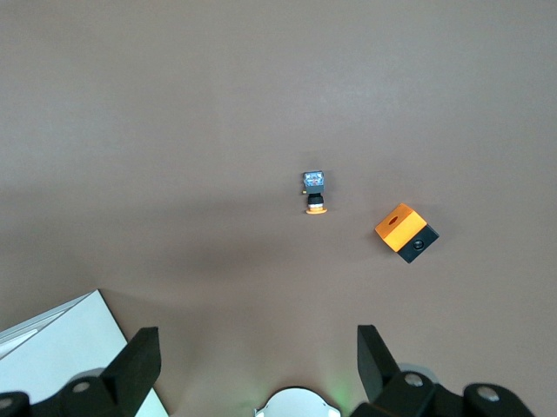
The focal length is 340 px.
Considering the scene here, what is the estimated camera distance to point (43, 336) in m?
0.548

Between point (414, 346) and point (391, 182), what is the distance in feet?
1.143

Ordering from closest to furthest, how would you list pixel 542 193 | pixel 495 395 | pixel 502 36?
1. pixel 495 395
2. pixel 502 36
3. pixel 542 193

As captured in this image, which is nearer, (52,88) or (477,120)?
(477,120)

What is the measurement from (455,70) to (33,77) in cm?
76.9

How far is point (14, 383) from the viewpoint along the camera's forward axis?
1.573 feet

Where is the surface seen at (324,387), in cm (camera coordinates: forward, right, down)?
(72.8, 9.5, 38.6)

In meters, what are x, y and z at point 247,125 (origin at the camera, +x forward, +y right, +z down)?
(0.621, -0.061, -0.156)

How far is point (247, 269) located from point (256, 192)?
0.160m

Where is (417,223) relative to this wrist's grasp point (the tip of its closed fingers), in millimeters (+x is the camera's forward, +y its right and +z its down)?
(398, 239, -37)

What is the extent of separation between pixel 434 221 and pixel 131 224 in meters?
0.593

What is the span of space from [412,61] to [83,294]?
2.626 ft

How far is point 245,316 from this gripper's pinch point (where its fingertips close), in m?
0.568

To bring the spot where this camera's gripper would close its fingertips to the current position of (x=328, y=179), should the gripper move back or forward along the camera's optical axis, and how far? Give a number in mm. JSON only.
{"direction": "forward", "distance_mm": 467}

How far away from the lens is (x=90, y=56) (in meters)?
0.614

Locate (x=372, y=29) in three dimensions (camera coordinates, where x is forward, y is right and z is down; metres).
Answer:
(0.570, 0.156, -0.309)

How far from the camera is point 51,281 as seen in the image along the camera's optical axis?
71.7cm

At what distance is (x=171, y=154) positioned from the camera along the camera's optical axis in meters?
0.642

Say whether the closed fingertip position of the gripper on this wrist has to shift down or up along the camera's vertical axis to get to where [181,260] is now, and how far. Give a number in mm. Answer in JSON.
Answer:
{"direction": "down", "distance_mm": 43}

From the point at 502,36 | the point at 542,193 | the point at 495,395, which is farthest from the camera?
the point at 542,193

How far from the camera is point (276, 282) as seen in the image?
2.241 ft

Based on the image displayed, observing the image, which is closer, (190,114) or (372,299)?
(190,114)

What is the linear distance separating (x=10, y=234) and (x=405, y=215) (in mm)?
791

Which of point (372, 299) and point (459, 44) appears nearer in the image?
point (459, 44)

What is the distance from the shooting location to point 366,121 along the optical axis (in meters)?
0.603

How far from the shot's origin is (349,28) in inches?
22.53

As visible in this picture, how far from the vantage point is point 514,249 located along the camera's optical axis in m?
0.633
